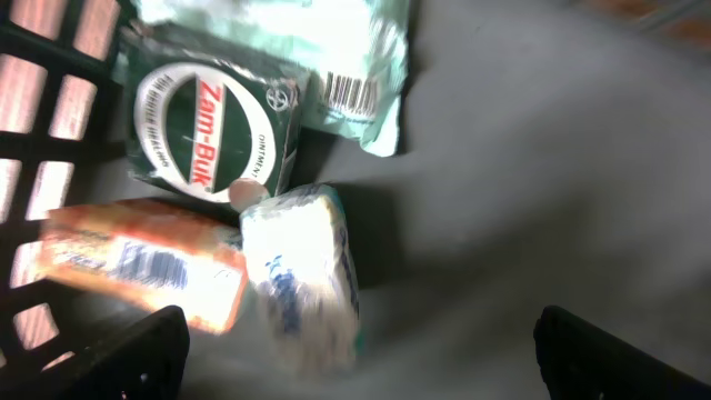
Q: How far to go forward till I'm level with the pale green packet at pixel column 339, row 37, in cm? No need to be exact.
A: approx. 8 cm
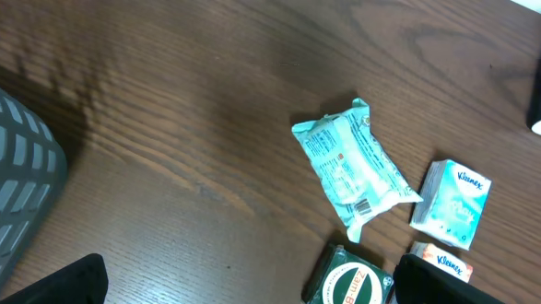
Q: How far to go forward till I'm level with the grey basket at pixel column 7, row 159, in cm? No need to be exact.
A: approx. 9 cm
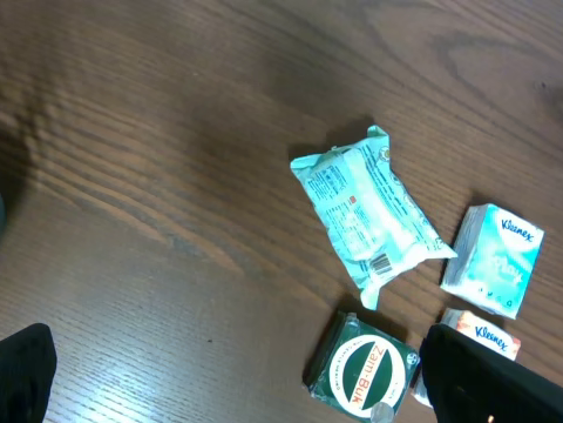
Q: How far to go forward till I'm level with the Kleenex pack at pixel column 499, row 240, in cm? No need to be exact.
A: approx. 18 cm
